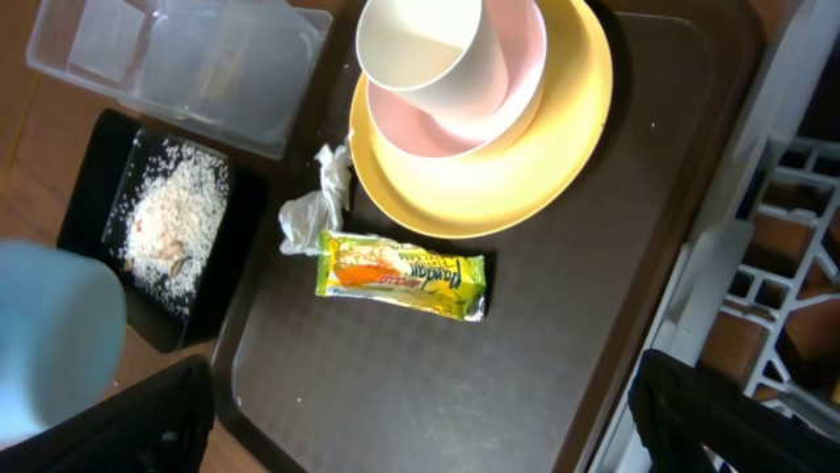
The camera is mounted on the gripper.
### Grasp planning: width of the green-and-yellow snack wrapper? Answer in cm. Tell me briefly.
Just about 4.3 cm.

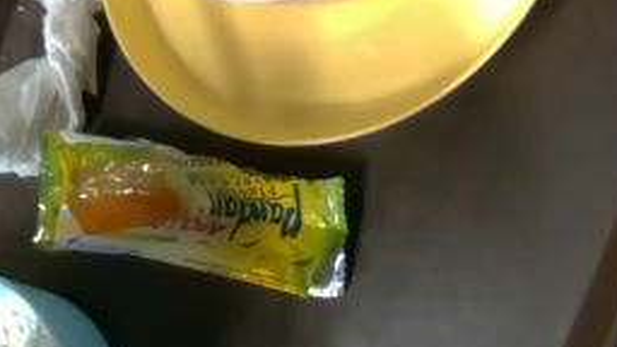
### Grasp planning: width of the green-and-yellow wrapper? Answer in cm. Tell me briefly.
Just about 4.3 cm.

